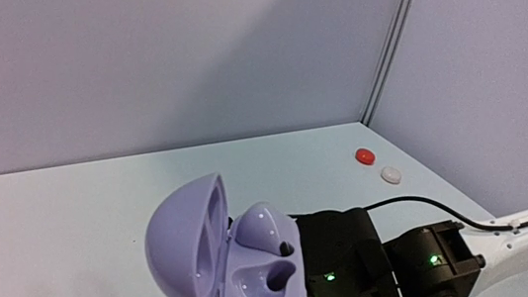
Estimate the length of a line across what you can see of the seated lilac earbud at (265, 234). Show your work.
True size: about 1.2 cm
Endpoints: (261, 250), (273, 207)
Size in pixels = sqrt((273 - 261)^2 + (250 - 207)^2) = 45 px
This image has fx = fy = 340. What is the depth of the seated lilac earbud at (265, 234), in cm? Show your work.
Depth = focal length * true size / size in pixels = 340 * 1.2 / 45 = 9.1 cm
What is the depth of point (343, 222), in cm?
24.5
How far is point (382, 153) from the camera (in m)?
0.837
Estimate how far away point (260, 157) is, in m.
0.694
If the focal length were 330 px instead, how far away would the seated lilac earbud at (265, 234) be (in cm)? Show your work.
Depth = focal length * true size / size in pixels = 330 * 1.2 / 45 = 8.8 cm
